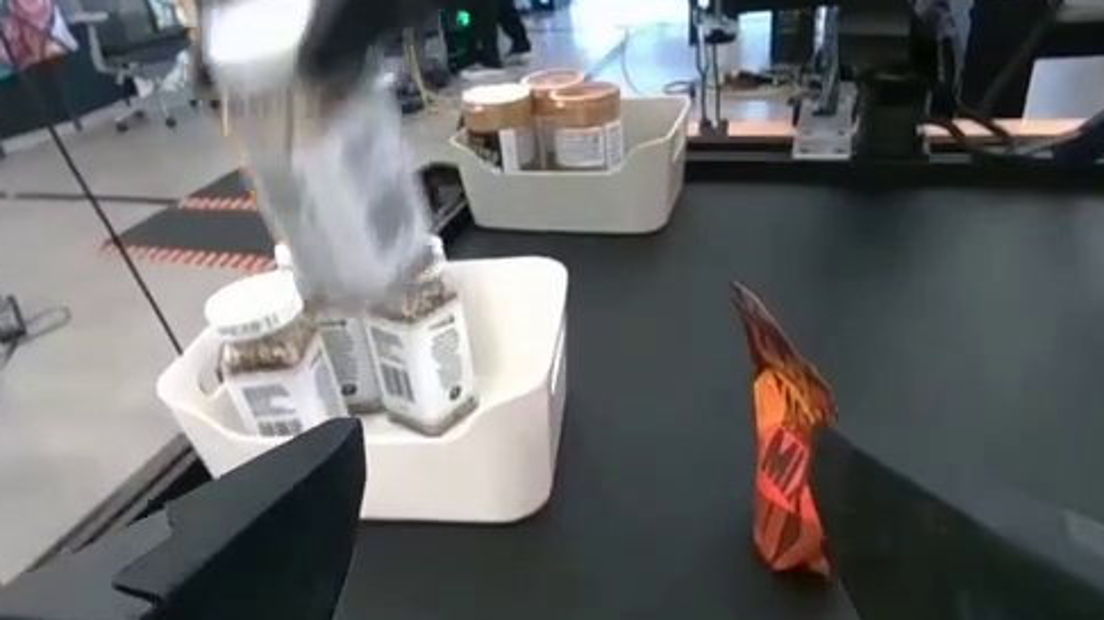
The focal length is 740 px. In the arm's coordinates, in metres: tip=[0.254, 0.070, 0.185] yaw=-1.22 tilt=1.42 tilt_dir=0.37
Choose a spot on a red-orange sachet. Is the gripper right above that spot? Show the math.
Red-orange sachet: at (787, 516)
Going straight down, the gripper lands: below the image
Error right in the image ≈ 0.082 m
Error up in the image ≈ 0.143 m
Image right, in the arm's axes = (cos(yaw), sin(yaw)) = (cos(-1.22), sin(-1.22)) = (0.344, -0.939)
Image up, in the arm's axes = (-sin(yaw), cos(yaw)) = (0.939, 0.344)
Move = error right · image right + error up · image up = 0.082 · (0.344, -0.939) + 0.143 · (0.939, 0.344) = (0.162, -0.028) m
Goal = tip + move = (0.254, 0.070) + (0.162, -0.028) = (0.416, 0.042) m
Distance to move = √(0.162² + (-0.028)²) = 0.164 m
Lined up (within 0.02 m)? 0.164 ≥ 0.02, so no
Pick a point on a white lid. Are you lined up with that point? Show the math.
White lid: at (255, 305)
Going straight down, the gripper lands: below the image
Error right in the image ≈ -0.147 m
Error up in the image ≈ 0.232 m
Image right, in the arm's axes = (cos(yaw), sin(yaw)) = (cos(-1.22), sin(-1.22)) = (0.344, -0.939)
Image up, in the arm's axes = (-sin(yaw), cos(yaw)) = (0.939, 0.344)
Move = error right · image right + error up · image up = -0.147 · (0.344, -0.939) + 0.232 · (0.939, 0.344) = (0.167, 0.218) m
Goal = tip + move = (0.254, 0.070) + (0.167, 0.218) = (0.421, 0.288) m
Distance to move = √(0.167² + 0.218²) = 0.275 m
Lined up (within 0.02 m)? 0.275 ≥ 0.02, so no
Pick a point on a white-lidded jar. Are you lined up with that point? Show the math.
White-lidded jar: at (276, 373)
Going straight down, the gripper lands: below the image
Error right in the image ≈ -0.142 m
Error up in the image ≈ 0.219 m
Image right, in the arm's axes = (cos(yaw), sin(yaw)) = (cos(-1.22), sin(-1.22)) = (0.344, -0.939)
Image up, in the arm's axes = (-sin(yaw), cos(yaw)) = (0.939, 0.344)
Move = error right · image right + error up · image up = -0.142 · (0.344, -0.939) + 0.219 · (0.939, 0.344) = (0.157, 0.209) m
Goal = tip + move = (0.254, 0.070) + (0.157, 0.209) = (0.411, 0.279) m
Distance to move = √(0.157² + 0.209²) = 0.261 m
Lined up (within 0.02 m)? 0.261 ≥ 0.02, so no
